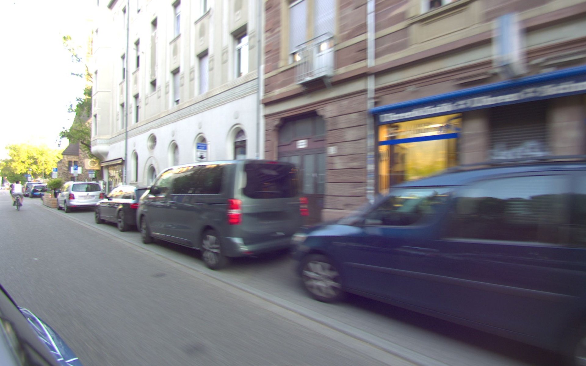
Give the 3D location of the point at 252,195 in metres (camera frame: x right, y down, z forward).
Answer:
(-0.60, 0.21, 5.08)

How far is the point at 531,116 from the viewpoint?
5525 millimetres

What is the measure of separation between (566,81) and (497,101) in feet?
3.11

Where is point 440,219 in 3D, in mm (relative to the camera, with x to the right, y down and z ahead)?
(1376, 327, 2756)

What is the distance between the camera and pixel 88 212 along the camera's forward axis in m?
16.6

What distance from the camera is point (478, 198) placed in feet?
8.85

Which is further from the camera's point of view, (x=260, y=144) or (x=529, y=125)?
(x=260, y=144)

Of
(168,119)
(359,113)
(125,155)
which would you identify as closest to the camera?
(359,113)

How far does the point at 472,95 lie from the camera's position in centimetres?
582

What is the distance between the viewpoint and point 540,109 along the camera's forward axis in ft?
17.7

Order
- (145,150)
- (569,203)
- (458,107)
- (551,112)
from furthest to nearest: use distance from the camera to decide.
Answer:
1. (145,150)
2. (458,107)
3. (551,112)
4. (569,203)

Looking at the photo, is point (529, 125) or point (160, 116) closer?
point (529, 125)

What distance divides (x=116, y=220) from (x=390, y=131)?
32.5ft

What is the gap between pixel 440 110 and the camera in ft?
20.6

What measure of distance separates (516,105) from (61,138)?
4502cm

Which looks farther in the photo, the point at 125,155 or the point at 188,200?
the point at 125,155

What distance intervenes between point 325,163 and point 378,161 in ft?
5.65

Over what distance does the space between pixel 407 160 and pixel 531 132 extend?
2470mm

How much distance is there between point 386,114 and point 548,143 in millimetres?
2991

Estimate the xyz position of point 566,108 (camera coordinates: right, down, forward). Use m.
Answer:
(4.57, -1.18, 5.00)

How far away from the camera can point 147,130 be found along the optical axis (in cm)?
1873

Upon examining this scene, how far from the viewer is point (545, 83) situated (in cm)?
503

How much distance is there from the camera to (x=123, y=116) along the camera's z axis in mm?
23419
